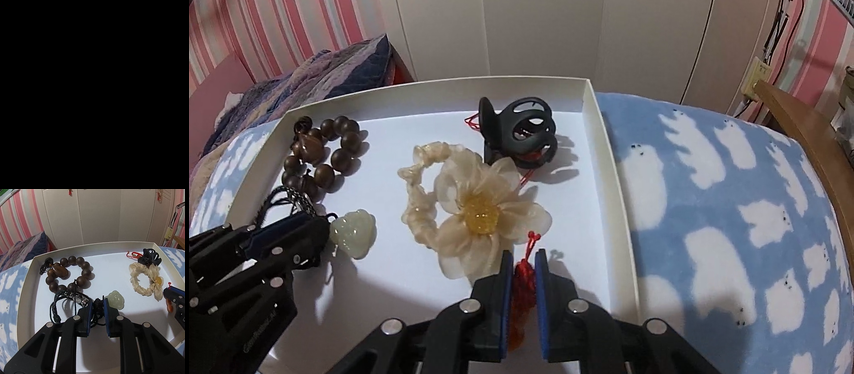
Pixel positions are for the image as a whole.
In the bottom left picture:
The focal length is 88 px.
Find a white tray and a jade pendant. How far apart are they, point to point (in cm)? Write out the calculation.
White tray: pixel (26, 280), depth ≈ 13.6 cm
Jade pendant: pixel (115, 301), depth ≈ 13.5 cm
Offset in the image plane ≈ 17.6 cm
Depth offset = 13.6 − 13.5 = 0.1 cm
Straight-line distance = √(offset in the image plane² + depth offset²) = √(17.6² + 0.1²) = 17.6 cm
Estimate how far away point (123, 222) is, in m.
0.766
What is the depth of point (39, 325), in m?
0.115
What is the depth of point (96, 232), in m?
0.837
